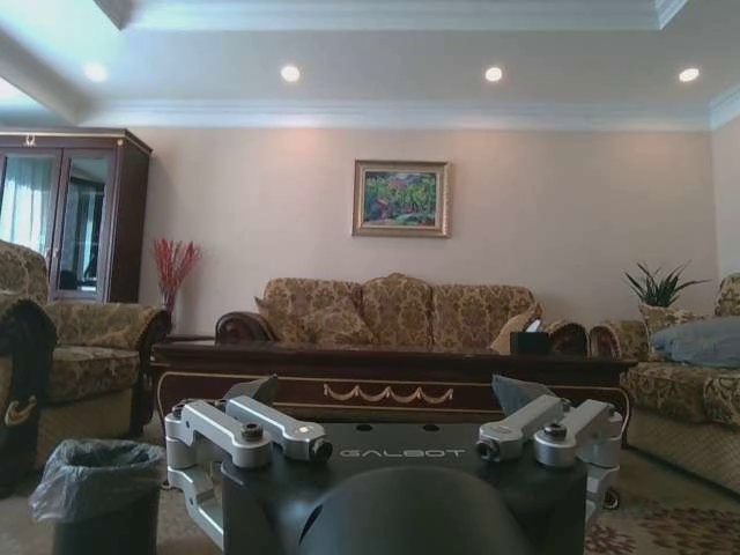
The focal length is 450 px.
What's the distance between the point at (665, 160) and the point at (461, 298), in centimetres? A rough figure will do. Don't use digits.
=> two hundred ten centimetres
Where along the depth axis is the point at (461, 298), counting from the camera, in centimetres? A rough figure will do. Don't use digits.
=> three hundred twenty-eight centimetres
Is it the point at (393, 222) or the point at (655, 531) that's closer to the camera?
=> the point at (655, 531)
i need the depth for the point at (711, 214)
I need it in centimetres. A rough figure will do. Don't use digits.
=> three hundred fifty-six centimetres
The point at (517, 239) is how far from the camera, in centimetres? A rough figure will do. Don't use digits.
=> three hundred sixty-one centimetres
